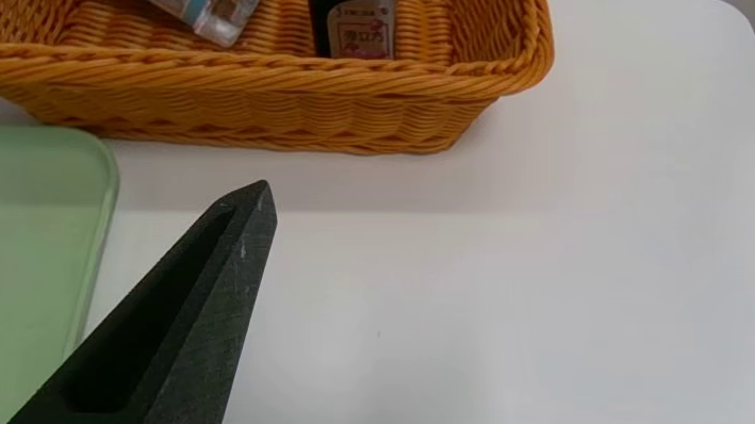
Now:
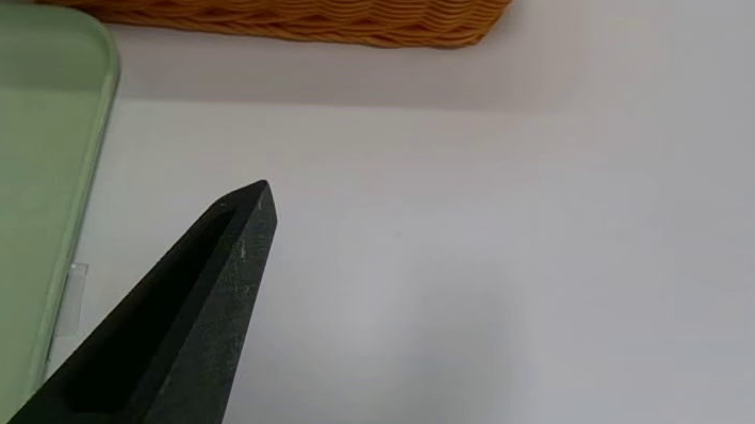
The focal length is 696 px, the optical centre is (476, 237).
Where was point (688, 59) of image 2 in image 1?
[644, 156]
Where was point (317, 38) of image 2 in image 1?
[302, 148]
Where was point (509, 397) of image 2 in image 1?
out of view
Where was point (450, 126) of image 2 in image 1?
[425, 228]
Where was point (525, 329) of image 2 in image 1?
[496, 421]
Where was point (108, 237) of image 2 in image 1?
hidden
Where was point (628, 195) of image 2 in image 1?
[591, 289]
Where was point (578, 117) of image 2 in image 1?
[543, 216]
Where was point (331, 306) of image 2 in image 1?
[315, 404]
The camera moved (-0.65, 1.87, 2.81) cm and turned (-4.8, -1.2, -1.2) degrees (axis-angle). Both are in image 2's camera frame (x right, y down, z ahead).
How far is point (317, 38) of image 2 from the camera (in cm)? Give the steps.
In image 1: (302, 148)
Lens distortion: small
With the camera's turn undone = (302, 148) rotated by (4.8, 1.2, 1.2) degrees = (318, 85)
Disparity in y = 85 - 38 = 47 px
Pixels from centre = 85 - 237 = -152 px
Depth = (focal length * move down - pixels from centre * move ahead) / disparity = (696 * 1.87 - (-152) * 2.81) / 47 = (1301.52 - (-427.12)) / 47 = 1728.64 / 47 = 36.8 cm
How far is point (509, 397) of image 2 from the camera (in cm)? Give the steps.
In image 1: out of view, so can't triangulate
Depth by eye ≈ 27.8 cm
